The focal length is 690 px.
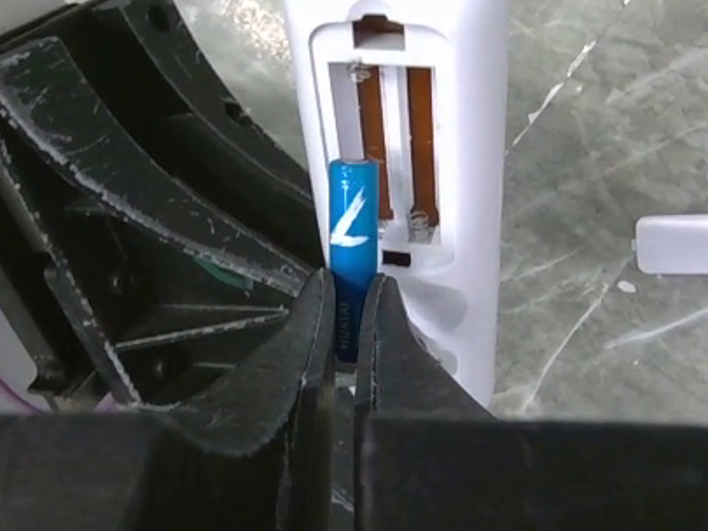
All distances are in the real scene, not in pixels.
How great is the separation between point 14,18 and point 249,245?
3.22 inches

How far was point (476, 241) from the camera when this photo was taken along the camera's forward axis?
0.15m

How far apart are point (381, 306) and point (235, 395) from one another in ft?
0.14

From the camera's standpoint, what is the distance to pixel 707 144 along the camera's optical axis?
297 millimetres

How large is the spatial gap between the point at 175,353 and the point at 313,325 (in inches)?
3.63

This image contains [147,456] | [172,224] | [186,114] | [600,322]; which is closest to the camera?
[147,456]

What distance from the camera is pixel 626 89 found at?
302mm

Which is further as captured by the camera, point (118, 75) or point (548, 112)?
point (548, 112)

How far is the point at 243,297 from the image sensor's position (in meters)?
0.18

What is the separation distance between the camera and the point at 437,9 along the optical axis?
0.387ft

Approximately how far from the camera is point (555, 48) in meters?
0.31

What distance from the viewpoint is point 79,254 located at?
0.17m

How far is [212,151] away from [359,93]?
59 millimetres

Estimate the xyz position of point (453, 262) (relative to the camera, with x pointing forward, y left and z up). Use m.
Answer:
(0.156, -0.023, 0.001)

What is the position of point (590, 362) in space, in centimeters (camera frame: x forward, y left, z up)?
(34.2, -11.7, -4.8)

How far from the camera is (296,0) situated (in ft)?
0.42
